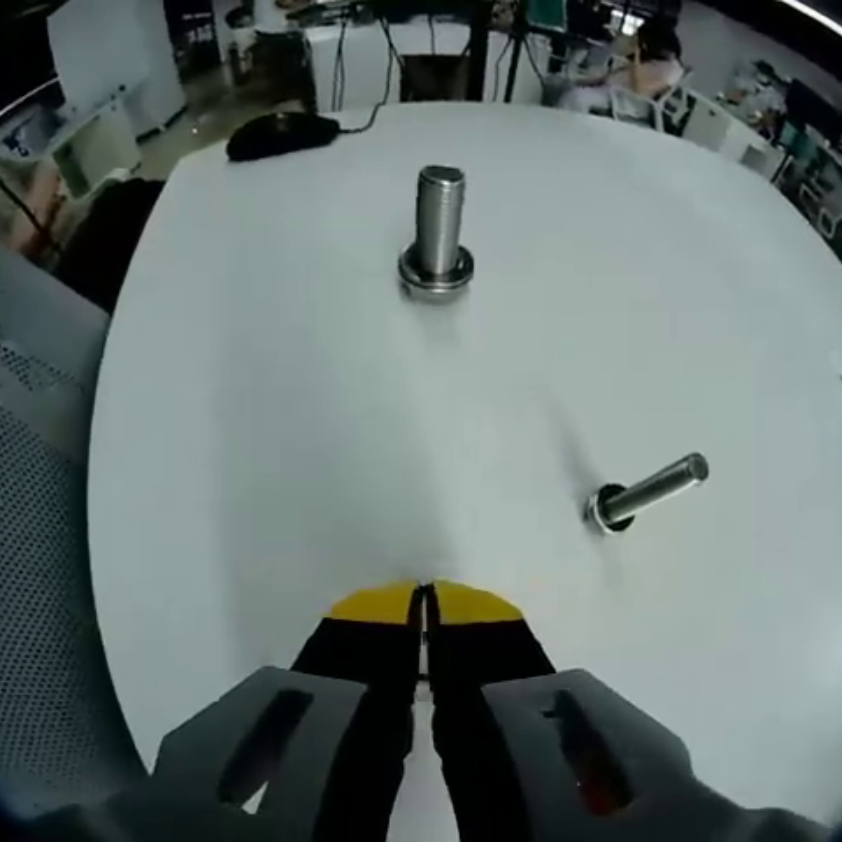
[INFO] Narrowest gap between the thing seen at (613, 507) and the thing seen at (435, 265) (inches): 4.1 inches
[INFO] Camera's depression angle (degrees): 65°
